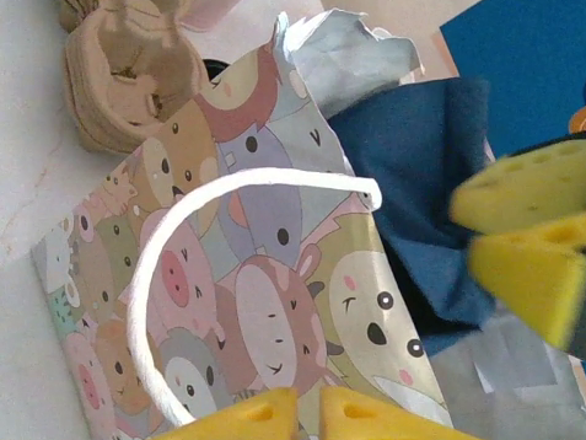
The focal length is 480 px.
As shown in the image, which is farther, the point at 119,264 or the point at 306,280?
the point at 119,264

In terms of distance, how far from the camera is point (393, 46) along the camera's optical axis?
0.225 meters

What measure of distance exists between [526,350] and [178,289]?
0.575ft

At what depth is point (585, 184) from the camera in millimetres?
196

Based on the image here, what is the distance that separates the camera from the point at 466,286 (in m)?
0.172

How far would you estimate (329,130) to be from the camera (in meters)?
0.151

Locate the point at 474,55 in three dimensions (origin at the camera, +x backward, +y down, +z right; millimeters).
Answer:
(-705, -240, 266)

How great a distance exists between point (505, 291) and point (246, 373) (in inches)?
4.09

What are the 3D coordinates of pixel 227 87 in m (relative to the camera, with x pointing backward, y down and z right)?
(-0.178, -0.048, -0.024)

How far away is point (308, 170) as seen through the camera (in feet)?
0.518

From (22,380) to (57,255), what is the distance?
0.083 meters

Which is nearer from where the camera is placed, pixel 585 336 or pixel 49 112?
pixel 585 336

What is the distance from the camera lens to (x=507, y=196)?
20.3 centimetres

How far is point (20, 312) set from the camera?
0.313 metres

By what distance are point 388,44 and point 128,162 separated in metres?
0.133

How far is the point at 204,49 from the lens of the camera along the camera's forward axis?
0.527 metres

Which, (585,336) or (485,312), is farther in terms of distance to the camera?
(485,312)

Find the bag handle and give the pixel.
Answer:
[140,306]
